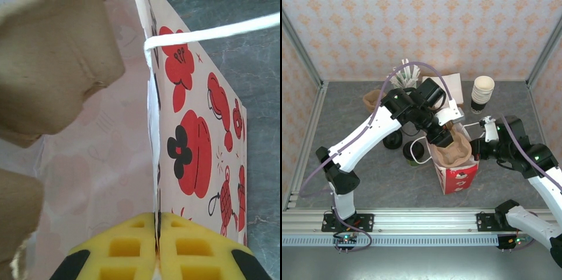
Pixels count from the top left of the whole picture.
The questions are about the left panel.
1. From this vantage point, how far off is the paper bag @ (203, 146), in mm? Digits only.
154
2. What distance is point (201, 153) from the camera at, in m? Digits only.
0.148
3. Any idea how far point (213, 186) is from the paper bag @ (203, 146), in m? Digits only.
0.034
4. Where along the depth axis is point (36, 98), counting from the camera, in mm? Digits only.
88
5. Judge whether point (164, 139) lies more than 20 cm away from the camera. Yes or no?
no
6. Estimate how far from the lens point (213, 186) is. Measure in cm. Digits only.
16.5
